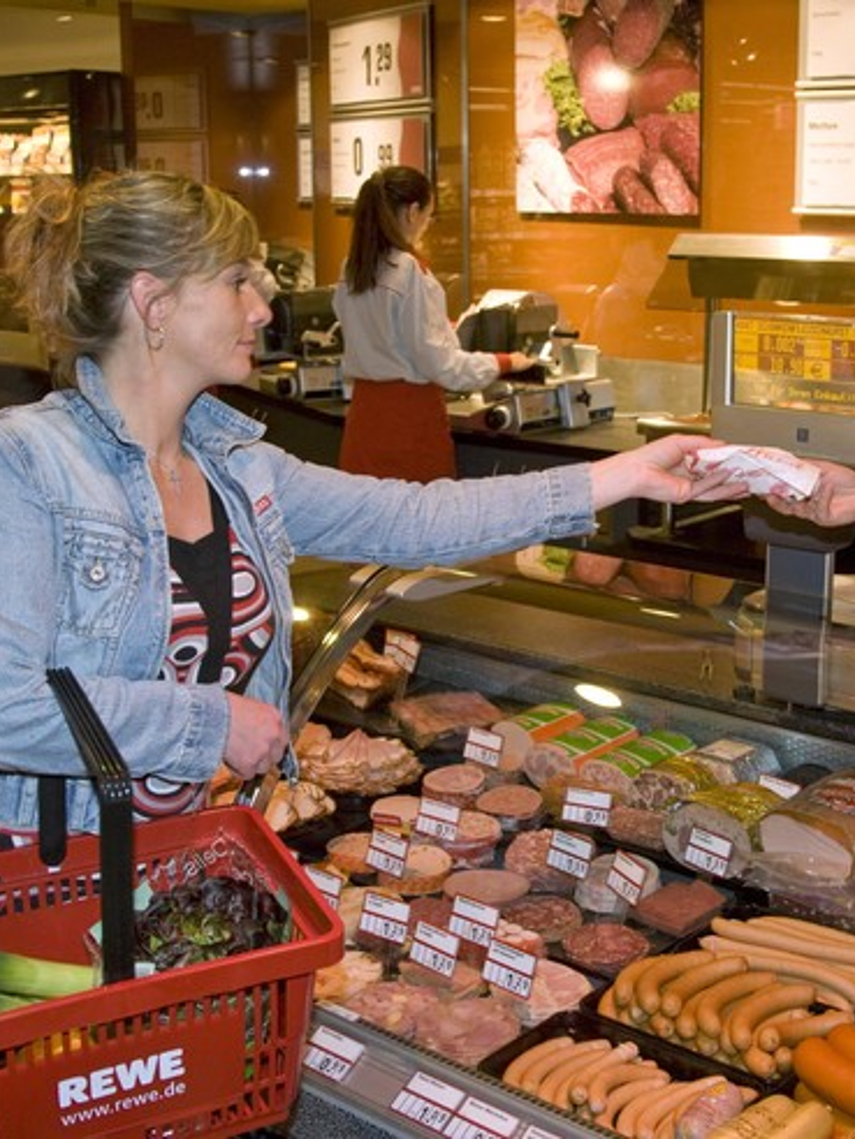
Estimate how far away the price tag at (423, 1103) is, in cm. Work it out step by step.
Edges: (394, 1096), (451, 1123)
Real span ~ 8.2 cm
Span in the image = sqrt((451 - 394)**2 + (1123 - 1096)**2) = 63 px
Focal length ~ 1590 px
Depth = focal length * real span / span in the image = 1590 * 8.2 / 63 = 207.0 cm
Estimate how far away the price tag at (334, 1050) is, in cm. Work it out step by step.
Edges: (309, 1038), (358, 1062)
Real span ~ 7.7 cm
Span in the image = sqrt((358 - 309)**2 + (1062 - 1038)**2) = 55 px
Depth = focal length * real span / span in the image = 1590 * 7.7 / 55 = 222.6 cm
